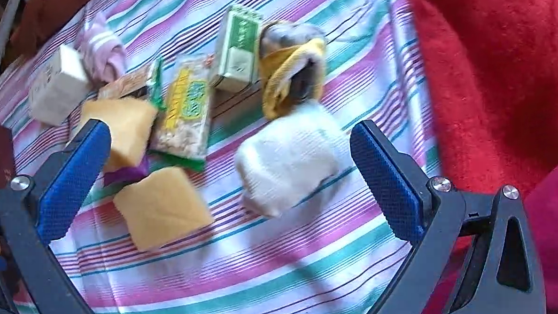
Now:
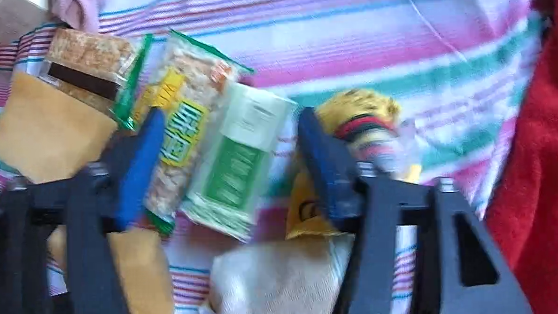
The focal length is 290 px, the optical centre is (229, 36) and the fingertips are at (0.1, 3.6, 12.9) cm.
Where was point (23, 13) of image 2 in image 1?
[70, 90]
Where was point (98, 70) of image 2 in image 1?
[135, 88]
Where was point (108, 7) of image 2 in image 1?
[129, 66]
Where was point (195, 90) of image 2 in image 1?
[196, 74]
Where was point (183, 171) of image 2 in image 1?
[201, 121]
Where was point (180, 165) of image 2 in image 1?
[198, 117]
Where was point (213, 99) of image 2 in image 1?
[207, 74]
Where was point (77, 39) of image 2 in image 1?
[116, 83]
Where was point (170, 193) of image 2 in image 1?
[197, 137]
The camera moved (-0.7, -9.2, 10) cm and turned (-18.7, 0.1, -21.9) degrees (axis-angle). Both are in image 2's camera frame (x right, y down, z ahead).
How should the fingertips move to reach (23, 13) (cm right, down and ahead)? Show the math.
Match in image 1: (70, 90)
Lens distortion: large, but it has little effect on this depth
Without the rotation = (70, 90) rotated by (18.7, -0.1, 21.9) degrees = (74, -69)
Disparity in y = -69 - 13 = -82 px
Pixels from centre = -69 - 36 = -105 px
Depth = (focal length * move down - pixels from centre * move ahead) / disparity = (290 * (-9.2) - (-105) * 10) / (-82) = (-2668 - (-1050)) / (-82) = -1618 / (-82) = 19.7 cm
Right of the camera: about -17.3 cm
Down from the camera: about -1.9 cm
From the fingertips = (right, down, depth) - fingertips = (-17.3, -1.9, 19.7) - (0.1, 3.6, 12.9) = (-17.4, -5.5, 6.8) cm
If I closed now, would that point be between the fingertips? no
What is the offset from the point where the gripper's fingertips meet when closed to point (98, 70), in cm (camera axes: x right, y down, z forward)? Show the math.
Match in image 1: (135, 88)
Lens distortion: small
Without the rotation = (135, 88) rotated by (18.7, -0.1, 21.9) degrees = (138, -45)
Disparity in y = -45 - 70 = -115 px
Pixels from centre = -45 - 36 = -81 px
Depth = (focal length * move down - pixels from centre * move ahead) / disparity = (290 * (-9.2) - (-81) * 10) / (-115) = (-2668 - (-810)) / (-115) = -1858 / (-115) = 16.2 cm
Right of the camera: about -8.0 cm
Down from the camera: about 2.1 cm
From the fingertips = (right, down, depth) - fingertips = (-8.0, 2.1, 16.2) - (0.1, 3.6, 12.9) = (-8.1, -1.5, 3.3) cm
If I closed now, would that point be between the fingertips? no
